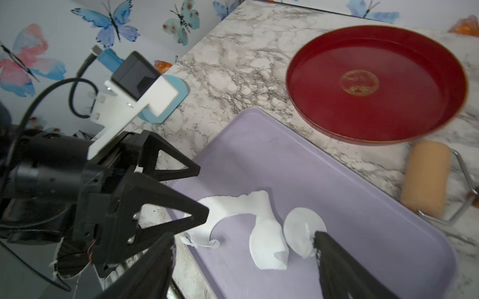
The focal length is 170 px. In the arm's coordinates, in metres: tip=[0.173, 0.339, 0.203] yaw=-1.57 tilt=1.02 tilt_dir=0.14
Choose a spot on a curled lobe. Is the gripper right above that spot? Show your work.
Curled lobe: pixel (266, 238)
Going straight down, the gripper lands at: (268, 251)
Error right in the image ≈ -0.002 m
Error up in the image ≈ 0.017 m
Image right, in the arm's axes = (cos(yaw), sin(yaw)) = (cos(-1.57), sin(-1.57)) = (0.001, -1.000)
Image up, in the arm's axes = (-sin(yaw), cos(yaw)) = (1.000, 0.001)
Move = error right × image right + error up × image up = -0.002 × (0.001, -1.000) + 0.017 × (1.000, 0.001) = (0.017, 0.002) m
New position = tip + move = (0.173, 0.339) + (0.017, 0.002) = (0.190, 0.341) m
Distance to move = √(0.017² + 0.002²) = 0.017 m
Lined up (within 0.02 m)? 0.017 < 0.02, so yes
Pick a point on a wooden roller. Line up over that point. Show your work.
Wooden roller: pixel (425, 178)
Going straight down, the gripper lands at: (268, 251)
Error right in the image ≈ 0.218 m
Error up in the image ≈ 0.081 m
Image right, in the arm's axes = (cos(yaw), sin(yaw)) = (cos(-1.57), sin(-1.57)) = (0.001, -1.000)
Image up, in the arm's axes = (-sin(yaw), cos(yaw)) = (1.000, 0.001)
Move = error right × image right + error up × image up = 0.218 × (0.001, -1.000) + 0.081 × (1.000, 0.001) = (0.081, -0.218) m
New position = tip + move = (0.173, 0.339) + (0.081, -0.218) = (0.254, 0.121) m
Distance to move = √(0.081² + (-0.218)²) = 0.233 m
Lined up to begin with (within 0.02 m)? 0.233 ≥ 0.02, so no
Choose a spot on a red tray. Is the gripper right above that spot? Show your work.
Red tray: pixel (375, 85)
Going straight down, the gripper lands at: (268, 251)
Error right in the image ≈ 0.239 m
Error up in the image ≈ 0.279 m
Image right, in the arm's axes = (cos(yaw), sin(yaw)) = (cos(-1.57), sin(-1.57)) = (0.001, -1.000)
Image up, in the arm's axes = (-sin(yaw), cos(yaw)) = (1.000, 0.001)
Move = error right × image right + error up × image up = 0.239 × (0.001, -1.000) + 0.279 × (1.000, 0.001) = (0.279, -0.239) m
New position = tip + move = (0.173, 0.339) + (0.279, -0.239) = (0.452, 0.100) m
Distance to move = √(0.279² + (-0.239)²) = 0.367 m
Lined up (within 0.02 m)? 0.367 ≥ 0.02, so no
